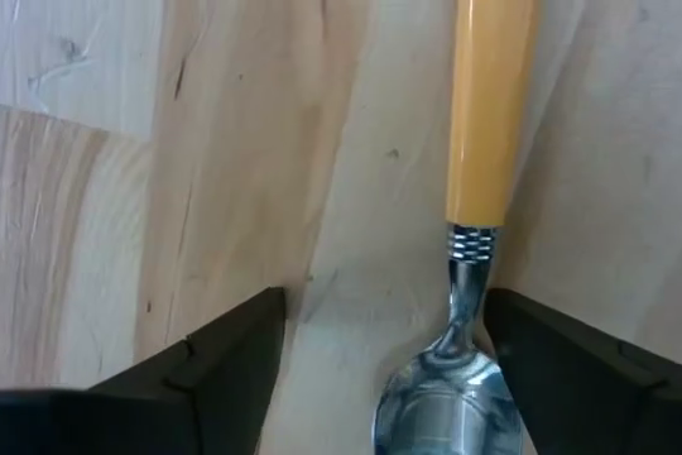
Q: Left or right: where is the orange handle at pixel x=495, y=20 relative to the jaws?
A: Right
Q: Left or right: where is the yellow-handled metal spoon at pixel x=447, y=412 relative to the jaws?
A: Right
